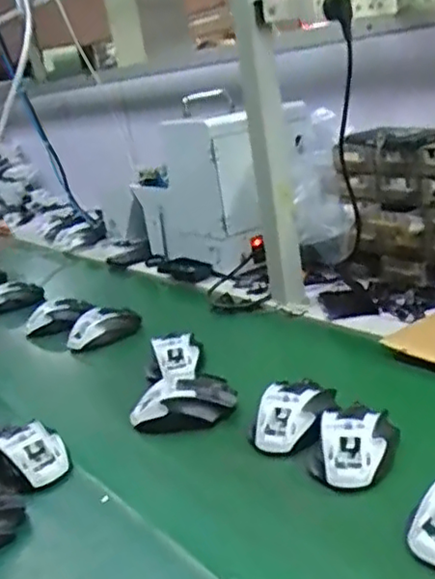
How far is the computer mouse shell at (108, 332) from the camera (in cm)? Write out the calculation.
Opposite edges: (66, 343), (141, 318)
Real span ≈ 11.9 cm
Apparent span = √((141 - 66)² + (343 - 318)²) = 79 px
Focal length ≈ 660 px
Depth = focal length · real span / apparent span = 660 · 11.9 / 79 = 99.4 cm
